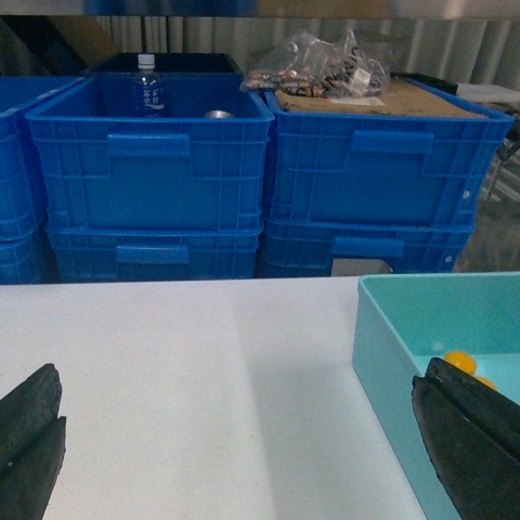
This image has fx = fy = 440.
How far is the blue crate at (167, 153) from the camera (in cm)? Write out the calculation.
Physical size ~ 28.6 cm
Opposite edges: (40, 153), (264, 153)
Size in the image = 264 - 40 = 224 px
Depth = focal length * physical size / size in the image = 440 * 28.6 / 224 = 56.2 cm
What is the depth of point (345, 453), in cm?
36.3
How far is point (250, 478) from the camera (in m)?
0.344
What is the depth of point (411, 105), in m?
0.701
